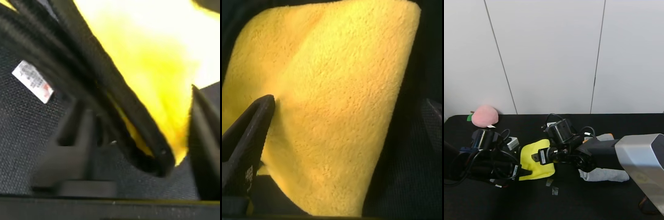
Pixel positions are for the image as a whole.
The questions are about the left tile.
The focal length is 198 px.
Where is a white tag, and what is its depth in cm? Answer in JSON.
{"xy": [32, 79], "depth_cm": 11.0}
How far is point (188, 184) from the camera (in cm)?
16.9
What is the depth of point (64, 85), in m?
0.099
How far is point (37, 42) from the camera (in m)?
0.091
